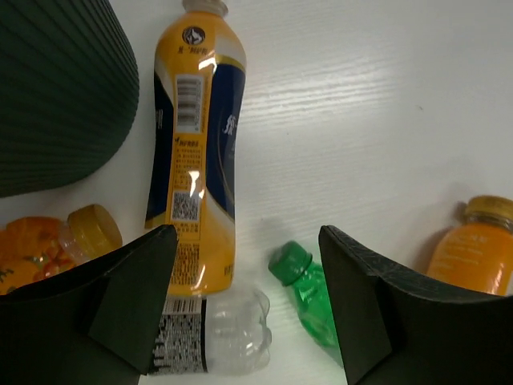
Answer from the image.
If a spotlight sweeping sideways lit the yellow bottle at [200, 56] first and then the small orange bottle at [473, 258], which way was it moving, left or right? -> Right
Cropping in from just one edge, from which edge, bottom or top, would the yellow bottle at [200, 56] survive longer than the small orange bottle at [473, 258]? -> Bottom
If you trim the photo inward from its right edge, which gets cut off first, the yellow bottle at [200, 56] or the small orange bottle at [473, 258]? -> The small orange bottle
